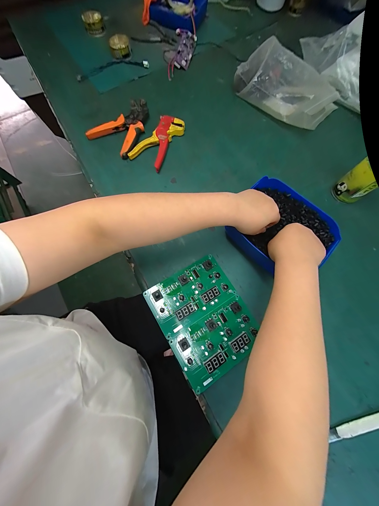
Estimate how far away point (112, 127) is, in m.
0.476
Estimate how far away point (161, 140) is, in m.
0.468
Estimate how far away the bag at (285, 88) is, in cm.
50.0
